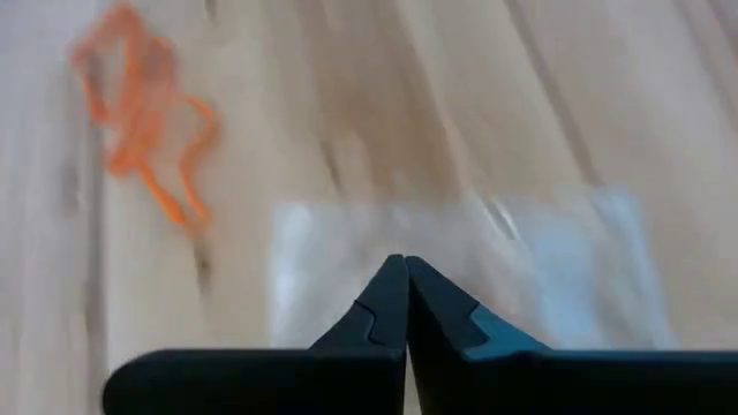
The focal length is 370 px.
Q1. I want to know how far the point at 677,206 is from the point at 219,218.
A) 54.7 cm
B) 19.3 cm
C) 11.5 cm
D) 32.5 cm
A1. B

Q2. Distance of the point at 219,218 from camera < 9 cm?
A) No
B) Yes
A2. A

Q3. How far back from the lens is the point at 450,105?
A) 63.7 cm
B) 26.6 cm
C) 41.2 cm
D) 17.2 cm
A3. D

